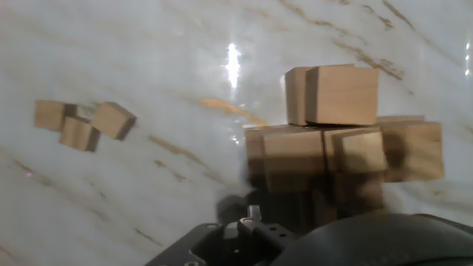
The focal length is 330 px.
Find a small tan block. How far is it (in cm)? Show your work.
Location: (53, 111)
Edge pixels: (53, 130), (57, 101)
Size in the image = √((57 − 53)² + (130 − 101)²) = 29 px
Physical size ≈ 3.1 cm
Distance = focal length × physical size ÷ size in the image = 330 × 3.1 ÷ 29 = 35.3 cm
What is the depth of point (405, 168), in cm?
28.5
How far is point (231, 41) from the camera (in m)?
0.380
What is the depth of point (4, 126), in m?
0.384
